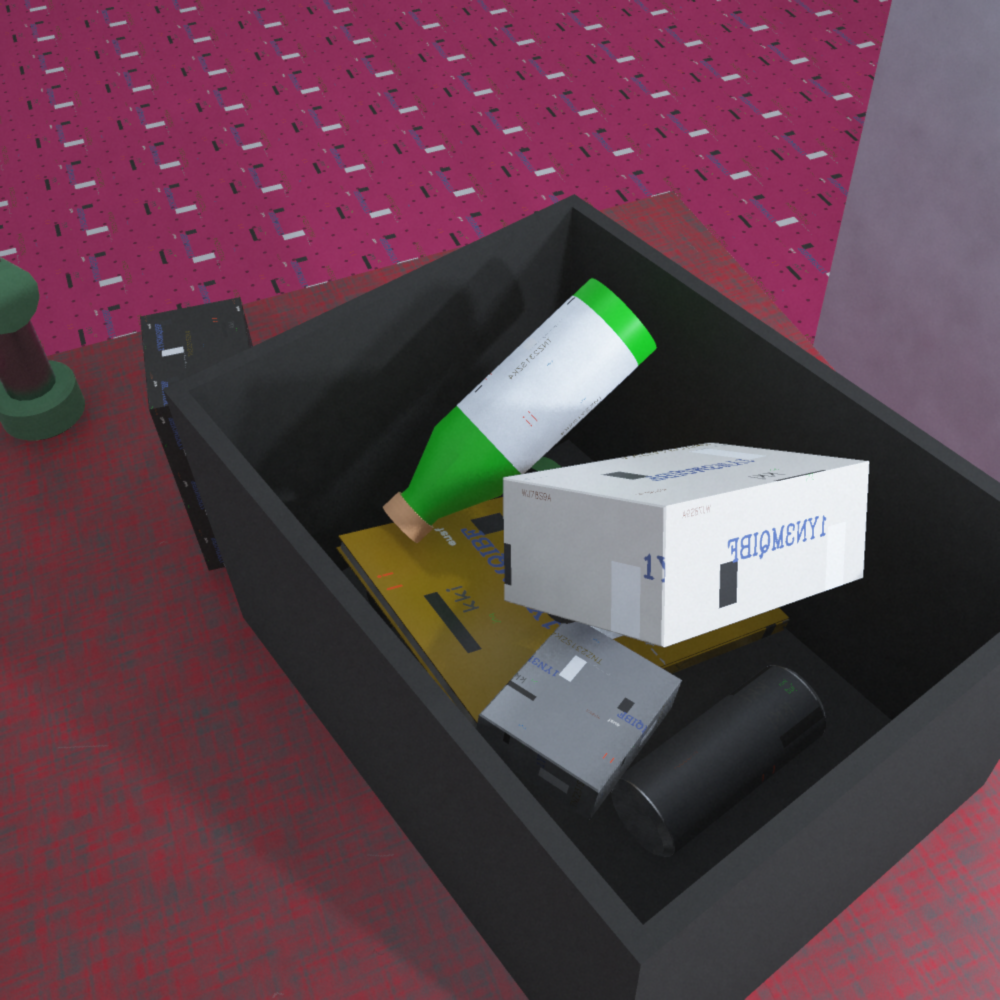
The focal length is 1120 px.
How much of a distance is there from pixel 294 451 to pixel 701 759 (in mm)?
312

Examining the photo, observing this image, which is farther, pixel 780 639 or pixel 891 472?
pixel 780 639

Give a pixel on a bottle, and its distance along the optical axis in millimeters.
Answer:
(523, 407), 636 millimeters

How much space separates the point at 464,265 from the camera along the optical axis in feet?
2.310

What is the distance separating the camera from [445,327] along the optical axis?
0.727 metres

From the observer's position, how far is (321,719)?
0.730 m

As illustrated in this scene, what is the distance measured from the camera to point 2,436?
36.41 inches

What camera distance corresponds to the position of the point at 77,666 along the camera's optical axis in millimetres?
771

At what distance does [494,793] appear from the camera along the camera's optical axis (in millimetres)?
464

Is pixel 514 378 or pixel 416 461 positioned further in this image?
pixel 416 461

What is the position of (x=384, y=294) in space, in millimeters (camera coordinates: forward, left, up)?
(679, 70, 125)

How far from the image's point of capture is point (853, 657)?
0.719 metres

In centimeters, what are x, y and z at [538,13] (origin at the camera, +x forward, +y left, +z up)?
(282.6, -9.7, 122.9)

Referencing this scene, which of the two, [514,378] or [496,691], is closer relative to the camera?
[496,691]

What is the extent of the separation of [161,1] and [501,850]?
2.988 m

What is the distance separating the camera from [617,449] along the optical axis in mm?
839

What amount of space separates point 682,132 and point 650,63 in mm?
312

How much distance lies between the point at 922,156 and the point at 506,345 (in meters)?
0.576
